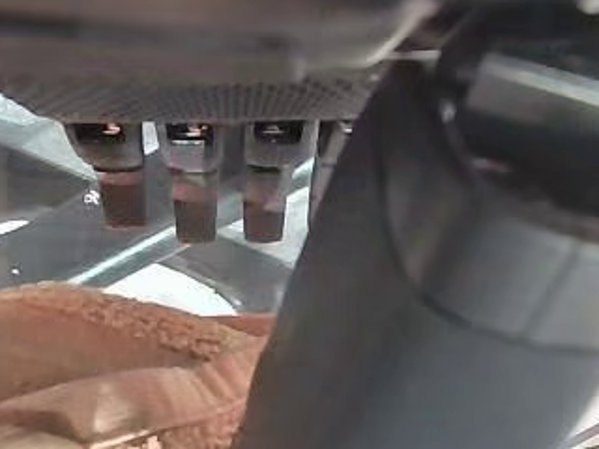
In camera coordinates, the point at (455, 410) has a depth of 0.08 m.
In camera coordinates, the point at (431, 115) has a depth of 0.07 m.
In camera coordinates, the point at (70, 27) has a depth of 0.06 m.
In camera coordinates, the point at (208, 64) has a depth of 0.07 m.
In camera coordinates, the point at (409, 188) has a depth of 0.07 m.
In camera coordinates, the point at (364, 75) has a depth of 0.08 m.
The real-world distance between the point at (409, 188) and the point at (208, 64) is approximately 0.03 m.
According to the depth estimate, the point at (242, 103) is 0.08 m from the camera.
